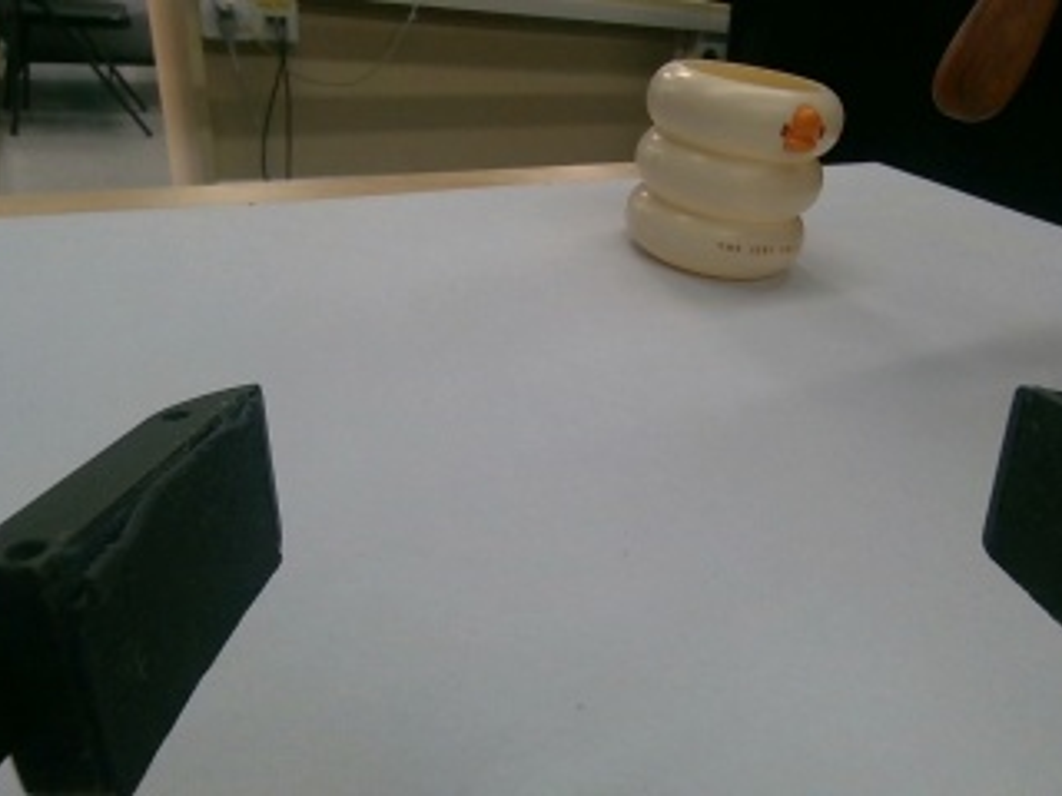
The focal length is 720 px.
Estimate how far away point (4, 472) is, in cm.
20.4
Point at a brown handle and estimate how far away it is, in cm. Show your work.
Position in the image: (990, 51)
Opposite edges: (957, 36), (1028, 71)
Apparent size = sqrt((1028 - 957)^2 + (71 - 36)^2) = 79 px
Actual size ≈ 3.0 cm
Distance = focal length * actual size / apparent size = 720 * 3.0 / 79 = 27.3 cm
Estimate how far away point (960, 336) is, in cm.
37.6
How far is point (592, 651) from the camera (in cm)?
17.9
